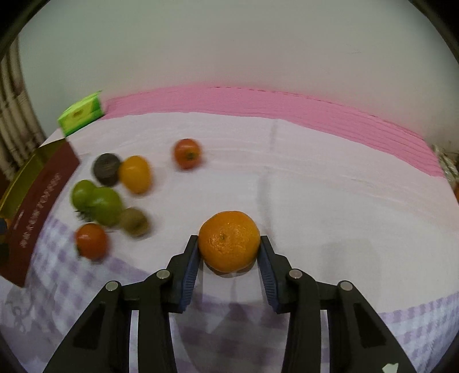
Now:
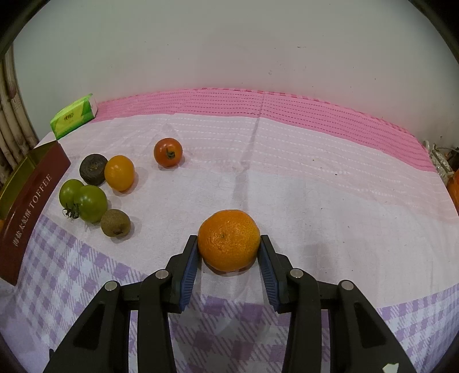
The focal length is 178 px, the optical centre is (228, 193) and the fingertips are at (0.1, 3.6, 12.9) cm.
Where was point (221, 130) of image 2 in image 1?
[238, 131]
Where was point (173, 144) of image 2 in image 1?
[192, 145]
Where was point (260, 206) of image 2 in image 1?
[279, 209]
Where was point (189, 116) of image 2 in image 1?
[205, 115]
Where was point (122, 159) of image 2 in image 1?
[138, 160]
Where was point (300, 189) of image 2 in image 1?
[317, 193]
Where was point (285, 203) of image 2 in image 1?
[302, 207]
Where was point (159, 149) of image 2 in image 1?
[178, 149]
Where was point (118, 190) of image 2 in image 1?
[135, 191]
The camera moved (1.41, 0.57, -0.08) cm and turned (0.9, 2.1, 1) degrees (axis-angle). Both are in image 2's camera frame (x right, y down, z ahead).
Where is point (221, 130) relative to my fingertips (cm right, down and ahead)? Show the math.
Match in image 1: (238, 131)
Lens distortion: small
Corrected for the turn = (238, 131) rotated by (-0.9, -2.1, -1) degrees = (230, 134)
Shift in x = 230 − 221 = 9 px, too small to triangulate
Depth by eye ≈ 23.0 cm
Right of the camera ≈ -0.9 cm
Down from the camera ≈ -8.5 cm
From the fingertips = (right, down, depth) − fingertips = (-0.9, -8.5, 23.0) − (0.1, 3.6, 12.9) = (-1.0, -12.1, 10.1) cm
Would closing now pinch that exact spot? no
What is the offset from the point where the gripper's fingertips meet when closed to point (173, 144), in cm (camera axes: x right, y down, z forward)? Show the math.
Match in image 1: (192, 145)
Lens distortion: too large to triangulate
Depth by eye ≈ 17.0 cm
Right of the camera ≈ -5.6 cm
Down from the camera ≈ -5.0 cm
From the fingertips = (right, down, depth) − fingertips = (-5.6, -5.0, 17.0) − (0.1, 3.6, 12.9) = (-5.7, -8.6, 4.1) cm
Would closing now pinch that exact spot? no
